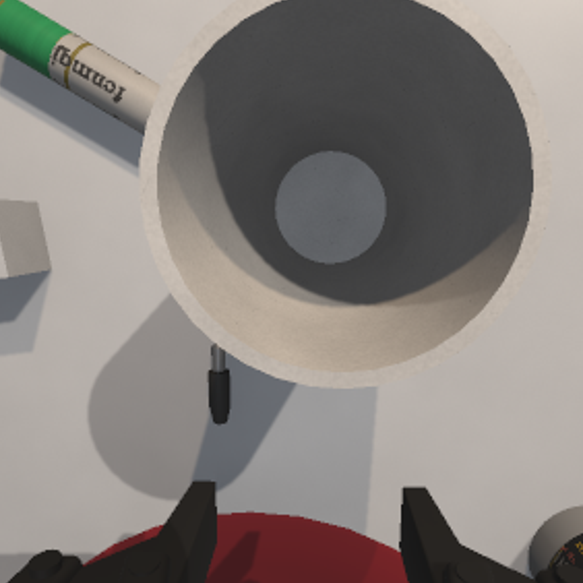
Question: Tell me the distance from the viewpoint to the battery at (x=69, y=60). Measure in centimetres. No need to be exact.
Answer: 16 centimetres

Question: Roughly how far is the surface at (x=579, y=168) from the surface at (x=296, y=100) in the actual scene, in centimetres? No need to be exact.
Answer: 12 centimetres

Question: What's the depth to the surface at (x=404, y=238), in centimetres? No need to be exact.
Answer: 14 centimetres

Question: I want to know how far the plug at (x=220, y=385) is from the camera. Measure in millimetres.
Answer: 188 millimetres

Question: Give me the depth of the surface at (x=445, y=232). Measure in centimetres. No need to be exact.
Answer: 11 centimetres

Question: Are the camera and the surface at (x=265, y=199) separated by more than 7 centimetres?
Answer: yes

